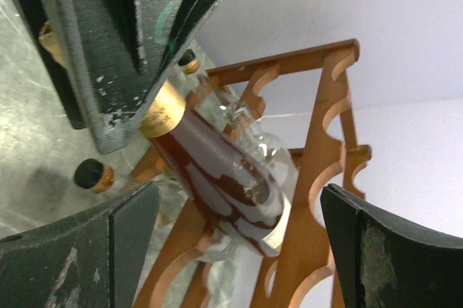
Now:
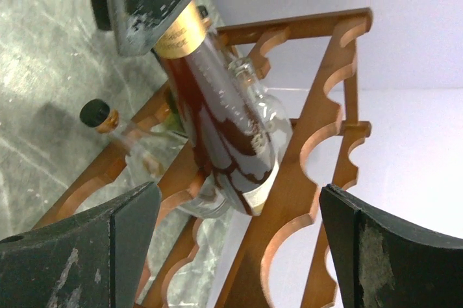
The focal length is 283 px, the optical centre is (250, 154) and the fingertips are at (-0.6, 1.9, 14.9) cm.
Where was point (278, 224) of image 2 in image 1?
[298, 279]
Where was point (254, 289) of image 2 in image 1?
out of view
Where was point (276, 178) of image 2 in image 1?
[288, 223]
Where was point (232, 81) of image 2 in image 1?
[223, 138]
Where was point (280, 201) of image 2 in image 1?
[296, 253]
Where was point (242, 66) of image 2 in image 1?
[238, 110]
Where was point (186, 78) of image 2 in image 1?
[175, 150]
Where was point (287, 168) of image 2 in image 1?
[298, 215]
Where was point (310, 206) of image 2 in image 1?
[327, 258]
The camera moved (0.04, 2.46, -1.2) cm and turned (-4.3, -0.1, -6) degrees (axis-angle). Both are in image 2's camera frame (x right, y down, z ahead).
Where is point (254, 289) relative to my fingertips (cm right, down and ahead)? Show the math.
In image 1: out of view, so can't triangulate
Estimated depth: about 17.4 cm
Right of the camera = (x - centre x) * depth / focal length = (254 - 250) * 17.4 / 283 = 0.2 cm
Down from the camera = (y - centre y) * depth / focal length = (289 - 154) * 17.4 / 283 = 8.3 cm
From the fingertips = (right, down, depth) - fingertips = (0.2, 8.3, 17.4) - (-0.6, 1.9, 14.9) = (0.8, 6.4, 2.5) cm
Is that point where the fingertips would close? no
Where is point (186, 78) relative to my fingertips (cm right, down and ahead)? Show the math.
In image 1: (175, 150)
Lens distortion: small
Without the rotation = (175, 150) rotated by (4.3, 0.1, 6) degrees = (177, 121)
Disparity in y = 121 - 78 = 43 px
Pixels from centre = 121 - 154 = -33 px
Depth = (focal length * move down - pixels from centre * move ahead) / disparity = (283 * 2.46 - (-33) * (-1.2)) / 43 = (696.18 - 39.6) / 43 = 656.58 / 43 = 15.3 cm
Right of the camera = (x - centre x) * depth / focal length = (186 - 250) * 15.3 / 283 = -3.5 cm
Down from the camera = (y - centre y) * depth / focal length = (78 - 154) * 15.3 / 283 = -4.1 cm
From the fingertips = (right, down, depth) - fingertips = (-3.5, -4.1, 15.3) - (-0.6, 1.9, 14.9) = (-2.9, -6.0, 0.4) cm
Is that point where the fingertips would close? no
